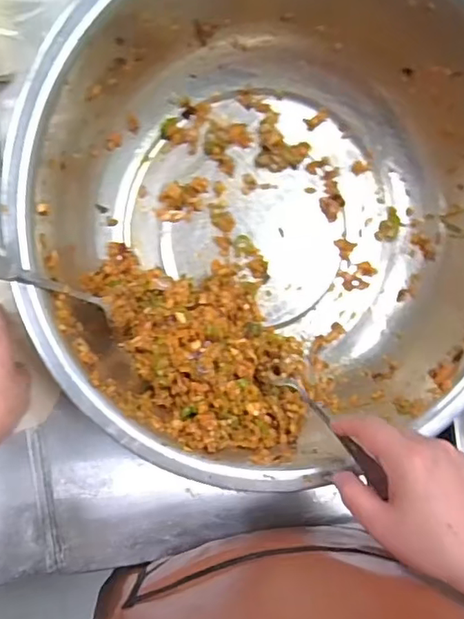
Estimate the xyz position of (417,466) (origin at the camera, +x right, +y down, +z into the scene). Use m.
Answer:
(0.113, 0.099, 0.340)

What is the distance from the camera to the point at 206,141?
50.2 centimetres

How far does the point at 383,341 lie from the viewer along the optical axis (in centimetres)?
51.5

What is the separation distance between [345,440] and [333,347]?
126 mm

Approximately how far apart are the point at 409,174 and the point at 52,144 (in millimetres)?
295

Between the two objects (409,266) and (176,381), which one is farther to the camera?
(409,266)

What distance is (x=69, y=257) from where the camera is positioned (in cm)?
43.8

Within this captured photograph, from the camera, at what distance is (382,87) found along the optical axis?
49.2 cm

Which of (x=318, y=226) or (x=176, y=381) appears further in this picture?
(x=318, y=226)

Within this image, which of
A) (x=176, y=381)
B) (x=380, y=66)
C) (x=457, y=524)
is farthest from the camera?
(x=380, y=66)

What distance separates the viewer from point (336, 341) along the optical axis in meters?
0.526

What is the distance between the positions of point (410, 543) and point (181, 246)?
0.306 metres

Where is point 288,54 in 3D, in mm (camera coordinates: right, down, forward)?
(41, -194, 490)

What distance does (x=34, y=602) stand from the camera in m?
1.197

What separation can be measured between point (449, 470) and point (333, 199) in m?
0.262

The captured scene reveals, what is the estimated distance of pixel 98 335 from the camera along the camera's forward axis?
1.524 ft

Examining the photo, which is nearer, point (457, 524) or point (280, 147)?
point (457, 524)

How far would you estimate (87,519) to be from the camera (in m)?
0.458

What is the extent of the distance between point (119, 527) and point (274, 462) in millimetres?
160

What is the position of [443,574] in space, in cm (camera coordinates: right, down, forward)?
(12.6, 15.9, 31.8)

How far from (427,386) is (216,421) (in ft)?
0.559

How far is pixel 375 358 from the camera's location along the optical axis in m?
0.511

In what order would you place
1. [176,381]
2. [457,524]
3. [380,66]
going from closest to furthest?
[457,524], [176,381], [380,66]
